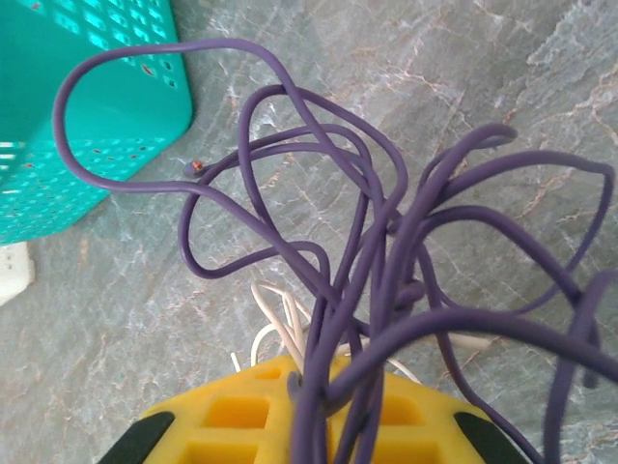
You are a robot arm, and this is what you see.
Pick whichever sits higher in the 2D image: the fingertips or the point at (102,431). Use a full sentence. In the 2D image, the fingertips appear higher than the point at (102,431).
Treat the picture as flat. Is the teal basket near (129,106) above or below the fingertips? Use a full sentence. The teal basket near (129,106) appears above the fingertips in the picture.
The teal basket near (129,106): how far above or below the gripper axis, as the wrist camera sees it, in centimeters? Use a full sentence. On the wrist cam picture, the teal basket near (129,106) is away from where the fingers aim, vertically, by 4.7 cm up.
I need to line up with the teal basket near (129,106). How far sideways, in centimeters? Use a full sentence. Centering the tool tip on the teal basket near (129,106) calls for a sideways translation of 8.5 cm to the left.
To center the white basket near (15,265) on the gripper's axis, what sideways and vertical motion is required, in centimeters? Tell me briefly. Go 27.3 cm to the left and 10.8 cm down.
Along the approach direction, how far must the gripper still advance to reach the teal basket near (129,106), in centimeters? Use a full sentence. Only counting the approach direction, the teal basket near (129,106) is forward of the fingertip plane by 11.2 cm.
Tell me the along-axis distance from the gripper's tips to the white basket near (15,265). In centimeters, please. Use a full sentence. Along where the gripper points, the separation between its tips and the white basket near (15,265) is 22.5 cm.
